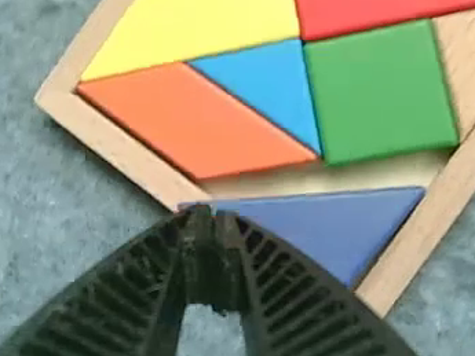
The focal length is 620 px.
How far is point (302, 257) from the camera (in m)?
0.107
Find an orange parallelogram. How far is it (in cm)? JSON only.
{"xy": [192, 118], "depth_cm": 17.7}
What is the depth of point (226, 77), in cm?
17.6
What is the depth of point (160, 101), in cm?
18.0
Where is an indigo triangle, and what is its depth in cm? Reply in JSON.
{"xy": [336, 223], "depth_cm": 16.7}
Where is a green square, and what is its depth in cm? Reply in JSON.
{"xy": [377, 91], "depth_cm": 16.7}
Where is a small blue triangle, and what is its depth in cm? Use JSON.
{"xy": [274, 77], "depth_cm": 17.3}
